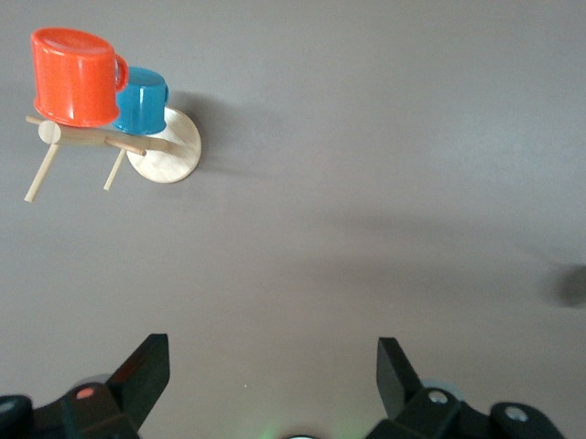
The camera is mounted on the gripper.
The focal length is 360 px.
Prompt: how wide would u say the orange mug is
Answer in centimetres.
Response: 8.8 cm

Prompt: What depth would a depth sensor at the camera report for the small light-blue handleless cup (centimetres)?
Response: 46.1 cm

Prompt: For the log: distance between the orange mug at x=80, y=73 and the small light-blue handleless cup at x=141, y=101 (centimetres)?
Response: 14.0 cm

